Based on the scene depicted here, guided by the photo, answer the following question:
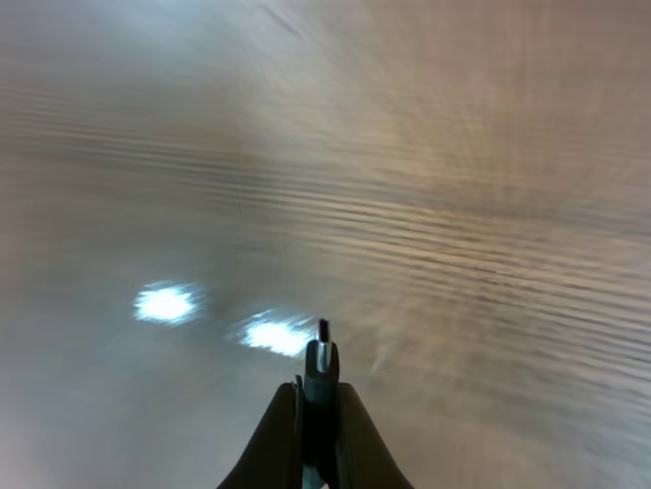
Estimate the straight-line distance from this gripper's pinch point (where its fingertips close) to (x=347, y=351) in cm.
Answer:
5.5

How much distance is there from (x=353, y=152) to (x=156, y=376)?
0.123m

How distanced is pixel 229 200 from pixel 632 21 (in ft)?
0.383

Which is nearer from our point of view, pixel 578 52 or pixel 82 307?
pixel 578 52

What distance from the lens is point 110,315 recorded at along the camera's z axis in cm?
17.6

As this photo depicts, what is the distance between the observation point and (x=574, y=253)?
4.69 inches

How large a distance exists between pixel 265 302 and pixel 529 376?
87 millimetres

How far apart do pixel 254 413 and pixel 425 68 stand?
0.135 metres

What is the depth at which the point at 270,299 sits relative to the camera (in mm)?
151

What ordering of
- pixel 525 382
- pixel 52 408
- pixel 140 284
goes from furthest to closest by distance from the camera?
pixel 52 408
pixel 140 284
pixel 525 382

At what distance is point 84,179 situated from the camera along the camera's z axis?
0.524 ft

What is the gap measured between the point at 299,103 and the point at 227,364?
99 mm

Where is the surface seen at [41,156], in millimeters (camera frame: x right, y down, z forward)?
(-107, -33, 162)

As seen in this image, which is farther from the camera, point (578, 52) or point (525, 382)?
point (525, 382)

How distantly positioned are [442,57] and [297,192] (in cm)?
5.6

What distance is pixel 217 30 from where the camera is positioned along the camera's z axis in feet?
0.424

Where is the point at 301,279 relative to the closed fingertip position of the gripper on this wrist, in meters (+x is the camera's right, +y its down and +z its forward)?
(-0.006, -0.023, 0.051)

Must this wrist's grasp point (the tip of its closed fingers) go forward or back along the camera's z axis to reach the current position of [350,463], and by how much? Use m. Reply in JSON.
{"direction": "back", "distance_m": 0.034}

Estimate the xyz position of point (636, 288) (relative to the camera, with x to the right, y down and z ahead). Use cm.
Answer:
(8.3, 1.2, 11.7)

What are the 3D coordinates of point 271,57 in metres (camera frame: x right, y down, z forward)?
(-0.016, -0.054, 0.127)

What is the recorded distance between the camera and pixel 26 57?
15.1 cm

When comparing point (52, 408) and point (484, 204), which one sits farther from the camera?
point (52, 408)

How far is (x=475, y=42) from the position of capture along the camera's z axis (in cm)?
11.1

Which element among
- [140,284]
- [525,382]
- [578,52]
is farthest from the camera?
[140,284]

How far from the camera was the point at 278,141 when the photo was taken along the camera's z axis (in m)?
0.134

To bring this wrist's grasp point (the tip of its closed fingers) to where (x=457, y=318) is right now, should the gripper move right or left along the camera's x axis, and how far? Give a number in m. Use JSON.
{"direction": "right", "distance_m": 0.042}

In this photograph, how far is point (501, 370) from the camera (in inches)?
5.31
